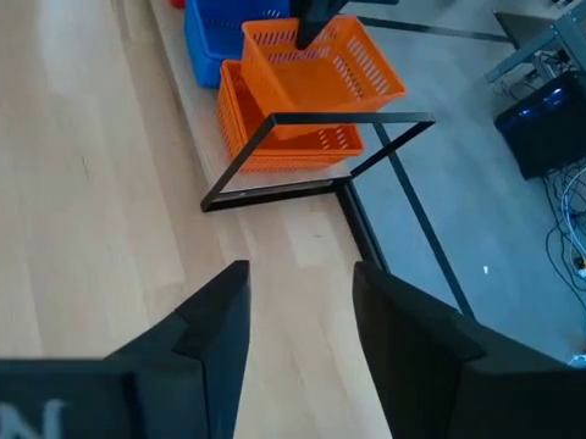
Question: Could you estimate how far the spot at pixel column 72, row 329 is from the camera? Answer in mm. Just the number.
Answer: 338

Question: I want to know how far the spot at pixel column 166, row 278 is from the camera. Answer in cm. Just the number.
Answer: 39.9

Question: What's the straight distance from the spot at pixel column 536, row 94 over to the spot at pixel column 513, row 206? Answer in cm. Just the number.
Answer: 71.6

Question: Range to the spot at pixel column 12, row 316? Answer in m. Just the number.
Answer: 0.318

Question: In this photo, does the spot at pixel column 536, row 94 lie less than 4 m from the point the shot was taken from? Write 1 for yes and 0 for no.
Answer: 1

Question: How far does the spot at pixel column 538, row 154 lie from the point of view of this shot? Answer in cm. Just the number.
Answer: 257.3

